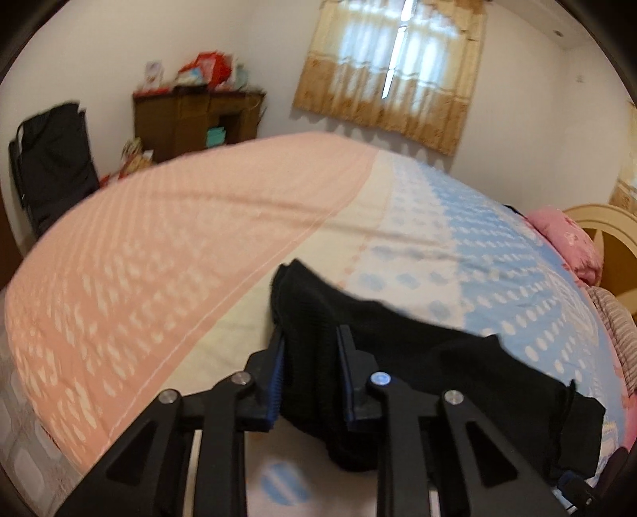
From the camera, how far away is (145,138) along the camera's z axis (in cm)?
132.3

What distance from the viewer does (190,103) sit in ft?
3.973

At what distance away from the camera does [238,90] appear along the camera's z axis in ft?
5.161

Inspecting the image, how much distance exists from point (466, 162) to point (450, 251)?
2044 millimetres

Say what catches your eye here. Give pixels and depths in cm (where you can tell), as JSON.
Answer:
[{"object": "pink pillow", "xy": [565, 239]}, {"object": "wooden cabinet", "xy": [199, 115], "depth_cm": 135.2}, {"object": "black bag", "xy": [52, 159]}, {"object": "bed", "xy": [179, 239], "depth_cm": 23.2}, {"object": "headboard", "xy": [609, 227]}]

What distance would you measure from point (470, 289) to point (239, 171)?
451 millimetres

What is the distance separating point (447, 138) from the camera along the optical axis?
167.0cm

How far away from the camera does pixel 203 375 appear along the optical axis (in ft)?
0.446

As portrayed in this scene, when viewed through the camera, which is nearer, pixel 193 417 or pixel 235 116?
pixel 193 417

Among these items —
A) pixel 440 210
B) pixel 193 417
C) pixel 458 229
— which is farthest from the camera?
pixel 440 210

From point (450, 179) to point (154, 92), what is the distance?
6.618 ft

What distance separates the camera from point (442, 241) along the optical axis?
1.350ft

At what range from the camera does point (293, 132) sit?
213.0cm

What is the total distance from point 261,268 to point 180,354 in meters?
0.118

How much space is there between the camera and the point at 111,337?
129mm

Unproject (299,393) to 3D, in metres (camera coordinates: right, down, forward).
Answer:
(-0.006, 0.067, 0.122)

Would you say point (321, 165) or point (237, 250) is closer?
point (237, 250)

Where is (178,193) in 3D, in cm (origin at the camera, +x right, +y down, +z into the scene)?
(-19.3, -11.3, 30.4)
